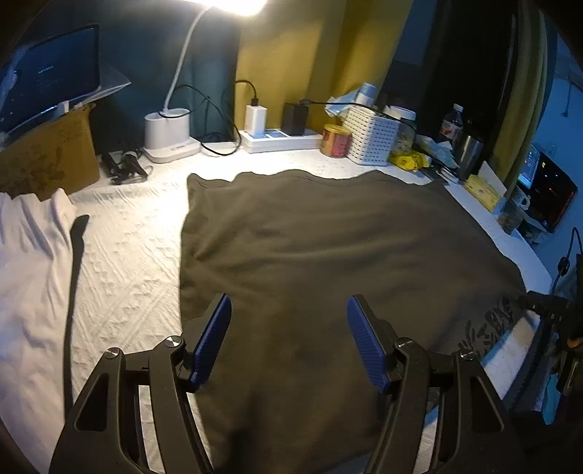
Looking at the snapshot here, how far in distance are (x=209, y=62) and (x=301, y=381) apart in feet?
1.560

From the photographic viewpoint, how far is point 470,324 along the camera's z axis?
0.182m

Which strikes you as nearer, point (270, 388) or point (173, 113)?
point (270, 388)

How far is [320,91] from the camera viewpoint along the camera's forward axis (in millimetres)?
427

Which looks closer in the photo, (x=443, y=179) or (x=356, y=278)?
(x=356, y=278)

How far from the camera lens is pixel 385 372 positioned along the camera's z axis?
63 millimetres

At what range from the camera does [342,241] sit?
249 millimetres

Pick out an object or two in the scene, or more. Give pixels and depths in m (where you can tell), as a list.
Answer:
- dark shirt [328, 255]: 0.228 m
- white garment [28, 276]
- white tablecloth [123, 248]: 0.185 m

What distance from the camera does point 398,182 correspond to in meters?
0.371

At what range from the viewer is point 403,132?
428 millimetres

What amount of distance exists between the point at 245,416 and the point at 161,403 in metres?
0.094

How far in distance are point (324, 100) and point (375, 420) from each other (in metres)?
0.567

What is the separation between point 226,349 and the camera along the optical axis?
0.143 metres

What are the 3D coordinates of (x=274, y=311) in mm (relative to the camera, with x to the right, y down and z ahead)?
(-12, 57, 172)

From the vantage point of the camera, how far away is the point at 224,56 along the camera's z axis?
294 millimetres

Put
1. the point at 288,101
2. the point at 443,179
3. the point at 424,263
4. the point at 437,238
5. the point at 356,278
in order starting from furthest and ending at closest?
the point at 443,179
the point at 288,101
the point at 437,238
the point at 424,263
the point at 356,278

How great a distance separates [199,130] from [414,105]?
0.893 metres

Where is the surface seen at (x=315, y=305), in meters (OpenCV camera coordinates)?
(0.021, 0.055, 0.185)
